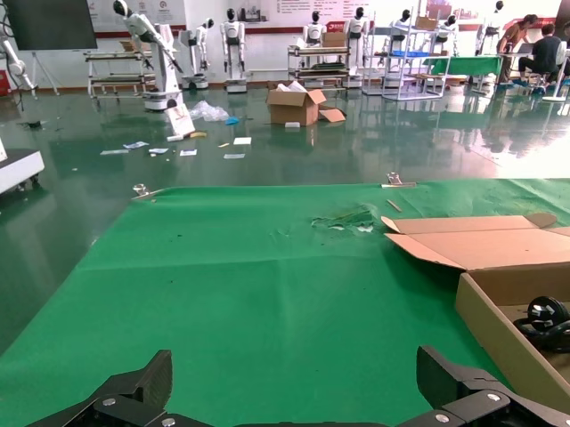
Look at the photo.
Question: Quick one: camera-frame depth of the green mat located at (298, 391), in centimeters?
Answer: Roughly 33.0 cm.

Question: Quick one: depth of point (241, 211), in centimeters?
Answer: Roughly 68.6 cm.

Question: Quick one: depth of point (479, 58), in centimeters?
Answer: Roughly 488.8 cm.

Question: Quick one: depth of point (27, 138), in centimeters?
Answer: Roughly 369.6 cm.

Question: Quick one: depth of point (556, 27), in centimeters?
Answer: Roughly 470.7 cm.

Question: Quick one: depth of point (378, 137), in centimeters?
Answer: Roughly 358.0 cm.

